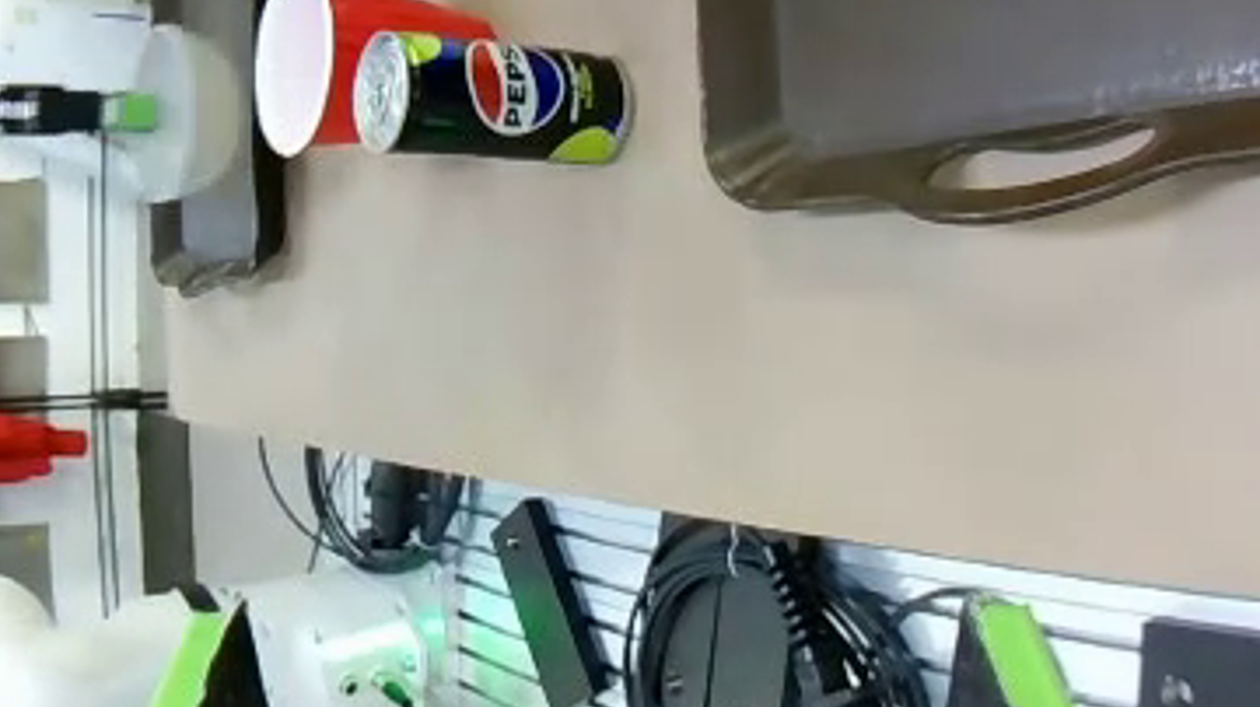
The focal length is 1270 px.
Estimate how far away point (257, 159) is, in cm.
90.3
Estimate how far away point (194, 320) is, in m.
1.097
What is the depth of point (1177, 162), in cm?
32.3
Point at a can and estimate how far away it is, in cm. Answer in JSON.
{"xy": [439, 96], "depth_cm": 51.1}
